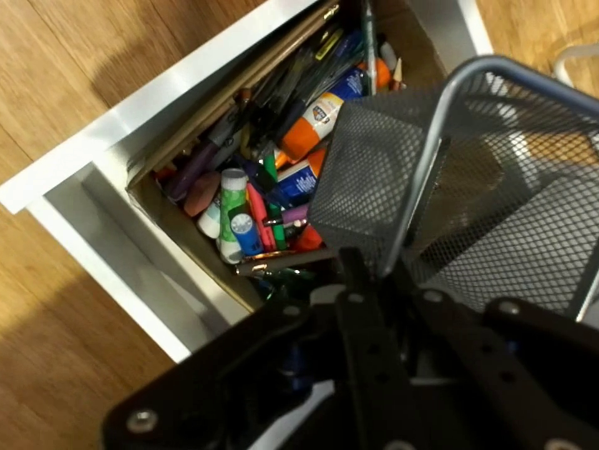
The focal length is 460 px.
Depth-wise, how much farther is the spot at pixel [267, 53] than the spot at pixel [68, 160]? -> 5.3 centimetres
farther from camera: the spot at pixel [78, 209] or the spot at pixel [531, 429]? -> the spot at pixel [78, 209]
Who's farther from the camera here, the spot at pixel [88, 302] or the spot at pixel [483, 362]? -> the spot at pixel [88, 302]
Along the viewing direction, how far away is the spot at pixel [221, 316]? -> 45.7 centimetres
